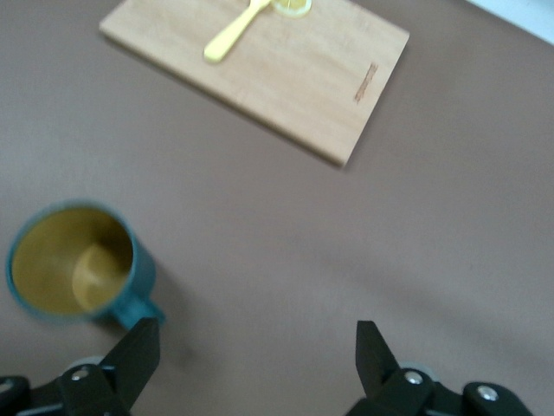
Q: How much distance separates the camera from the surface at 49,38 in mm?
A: 386 mm
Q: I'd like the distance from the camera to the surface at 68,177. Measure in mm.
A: 338 mm
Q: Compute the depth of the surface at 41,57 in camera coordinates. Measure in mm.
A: 376 mm
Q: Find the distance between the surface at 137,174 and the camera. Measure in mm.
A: 351 mm
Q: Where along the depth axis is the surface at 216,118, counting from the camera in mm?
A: 389 mm
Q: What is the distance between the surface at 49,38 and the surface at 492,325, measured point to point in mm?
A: 596 mm
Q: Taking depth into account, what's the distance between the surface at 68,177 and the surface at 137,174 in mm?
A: 66 mm
